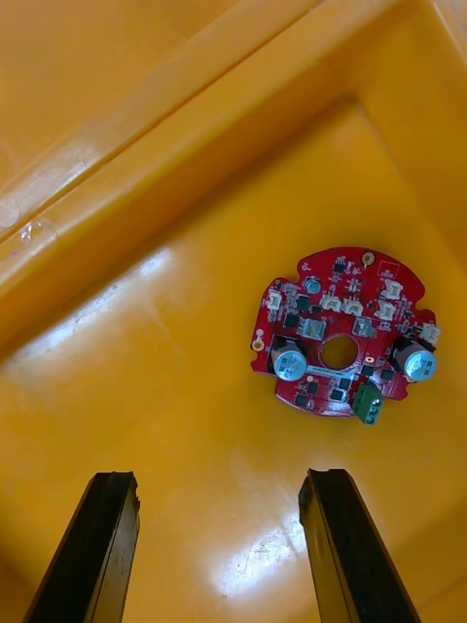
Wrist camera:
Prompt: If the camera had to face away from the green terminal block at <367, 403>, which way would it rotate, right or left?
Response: left

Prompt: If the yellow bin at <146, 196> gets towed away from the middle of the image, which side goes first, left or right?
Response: left

